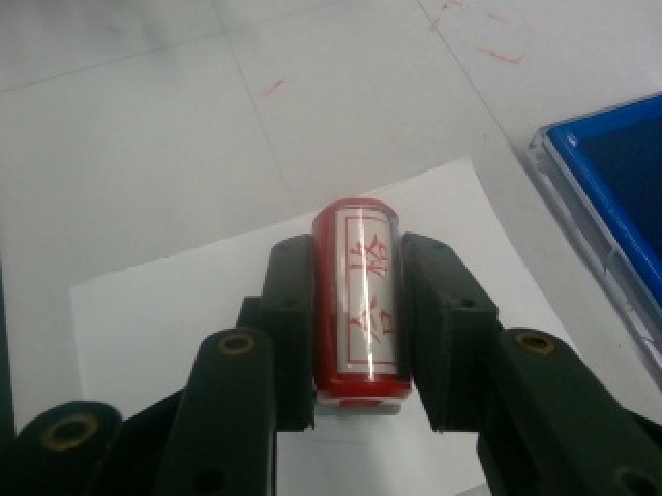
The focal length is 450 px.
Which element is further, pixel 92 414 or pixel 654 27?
pixel 654 27

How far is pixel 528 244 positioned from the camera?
0.545ft

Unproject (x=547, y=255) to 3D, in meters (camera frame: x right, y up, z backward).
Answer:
(0.078, -0.003, -0.164)

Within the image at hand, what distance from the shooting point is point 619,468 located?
0.048 m

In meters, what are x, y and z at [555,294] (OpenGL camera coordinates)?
(0.078, -0.016, -0.158)

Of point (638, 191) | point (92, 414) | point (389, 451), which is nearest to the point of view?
point (92, 414)

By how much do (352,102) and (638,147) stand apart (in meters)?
0.108

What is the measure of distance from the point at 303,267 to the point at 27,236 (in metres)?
0.128

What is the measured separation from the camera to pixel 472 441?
13.8 cm

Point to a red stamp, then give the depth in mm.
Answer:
[360,300], 89 mm

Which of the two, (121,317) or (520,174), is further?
(520,174)

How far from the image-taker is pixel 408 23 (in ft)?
0.684

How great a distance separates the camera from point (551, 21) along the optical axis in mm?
211

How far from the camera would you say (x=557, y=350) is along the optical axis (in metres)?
0.069

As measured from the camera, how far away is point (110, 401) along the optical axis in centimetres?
14.0

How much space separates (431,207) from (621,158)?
0.069 meters

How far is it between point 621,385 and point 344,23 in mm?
183

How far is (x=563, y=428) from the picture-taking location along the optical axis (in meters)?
0.053
